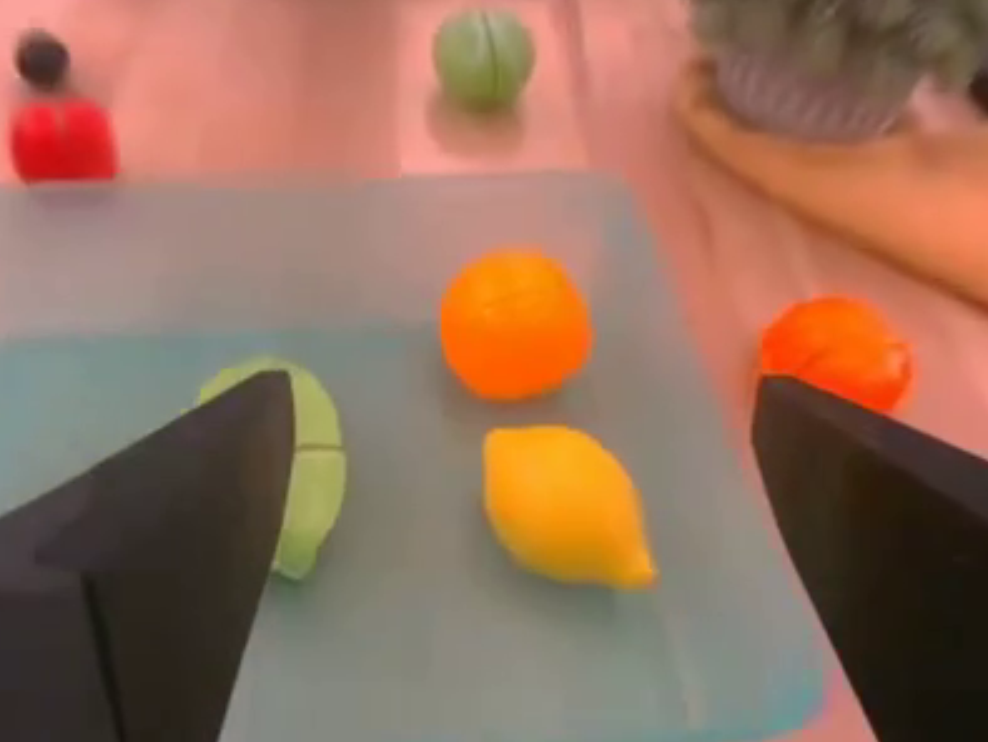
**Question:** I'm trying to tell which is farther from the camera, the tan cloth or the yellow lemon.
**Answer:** The tan cloth is farther.

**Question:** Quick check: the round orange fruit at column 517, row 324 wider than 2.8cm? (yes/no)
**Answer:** Yes

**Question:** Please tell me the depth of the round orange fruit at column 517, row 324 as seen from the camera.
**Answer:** 27.5cm, roughly.

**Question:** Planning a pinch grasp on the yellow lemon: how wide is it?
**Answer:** 4.6cm, roughly.

